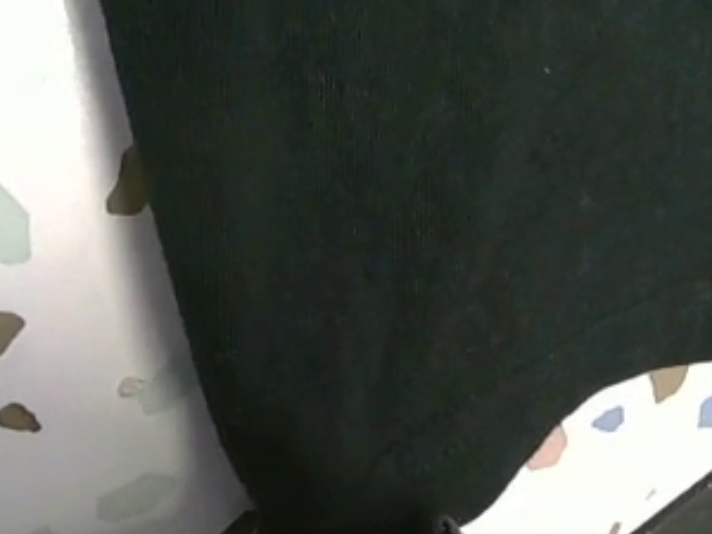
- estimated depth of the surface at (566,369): 17.4 centimeters
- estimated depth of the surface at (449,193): 13.7 centimeters
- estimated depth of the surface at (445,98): 13.1 centimeters
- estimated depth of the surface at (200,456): 13.5 centimeters
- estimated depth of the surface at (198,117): 11.0 centimeters
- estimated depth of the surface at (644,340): 18.7 centimeters
